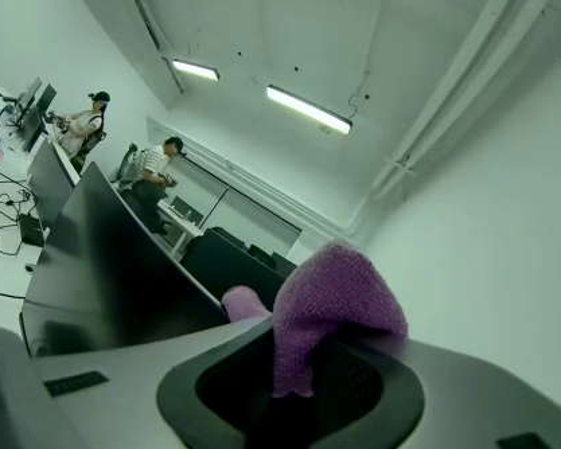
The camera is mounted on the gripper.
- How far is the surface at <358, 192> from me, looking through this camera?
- About 134.5 inches from the camera.
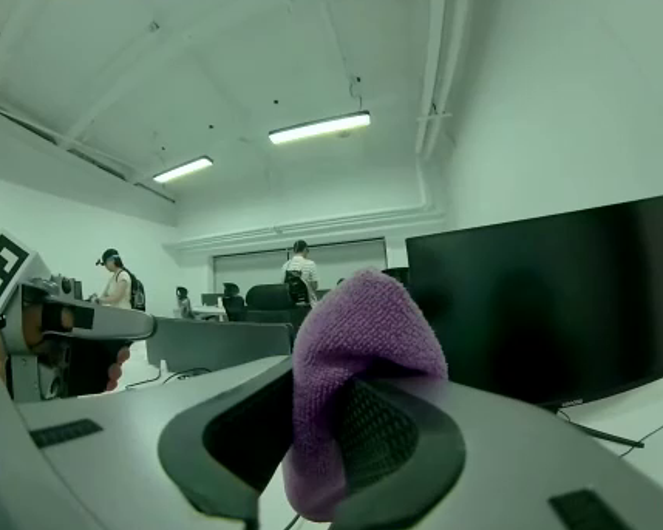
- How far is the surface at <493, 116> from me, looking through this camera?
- About 63.6 inches from the camera.
